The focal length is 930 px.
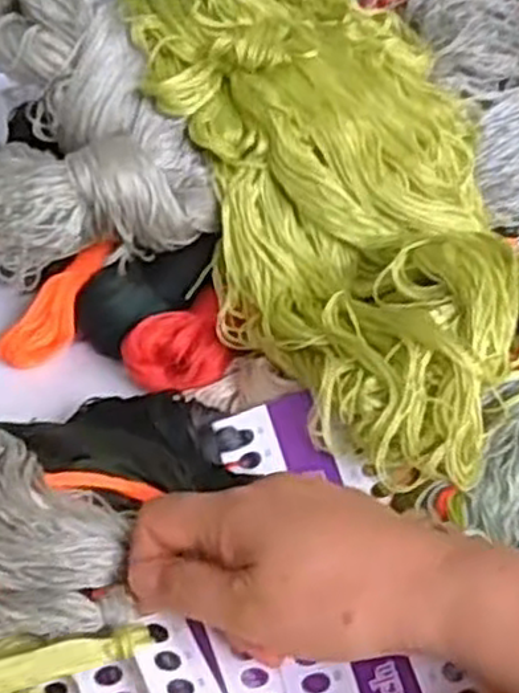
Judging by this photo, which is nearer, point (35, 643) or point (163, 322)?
point (35, 643)

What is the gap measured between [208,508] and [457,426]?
0.125 meters

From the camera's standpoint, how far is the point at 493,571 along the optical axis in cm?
32.5

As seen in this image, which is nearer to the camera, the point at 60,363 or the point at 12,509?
the point at 12,509

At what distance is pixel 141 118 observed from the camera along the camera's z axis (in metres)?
0.532

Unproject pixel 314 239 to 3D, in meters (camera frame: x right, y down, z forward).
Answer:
(0.030, -0.059, 0.514)

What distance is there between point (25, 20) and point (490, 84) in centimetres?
28.4

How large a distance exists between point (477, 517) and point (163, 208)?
9.34 inches

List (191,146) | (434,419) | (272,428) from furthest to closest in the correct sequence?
(191,146), (272,428), (434,419)

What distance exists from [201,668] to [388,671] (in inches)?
3.05

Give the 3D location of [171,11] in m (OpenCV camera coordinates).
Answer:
(-0.052, -0.197, 0.550)

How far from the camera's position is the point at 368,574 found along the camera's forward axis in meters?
0.333

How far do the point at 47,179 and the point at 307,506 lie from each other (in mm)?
243

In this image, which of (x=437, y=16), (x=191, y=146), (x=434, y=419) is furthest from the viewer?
(x=437, y=16)

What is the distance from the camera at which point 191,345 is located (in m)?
0.528

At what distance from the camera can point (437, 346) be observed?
0.438 metres

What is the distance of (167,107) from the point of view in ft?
1.727

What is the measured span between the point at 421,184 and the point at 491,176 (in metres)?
0.087

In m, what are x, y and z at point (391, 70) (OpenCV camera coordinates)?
(0.077, -0.160, 0.542)

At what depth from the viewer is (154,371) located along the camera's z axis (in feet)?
1.719

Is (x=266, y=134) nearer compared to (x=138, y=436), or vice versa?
(x=138, y=436)

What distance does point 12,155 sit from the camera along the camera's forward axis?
20.42 inches

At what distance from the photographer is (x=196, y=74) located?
1.710ft
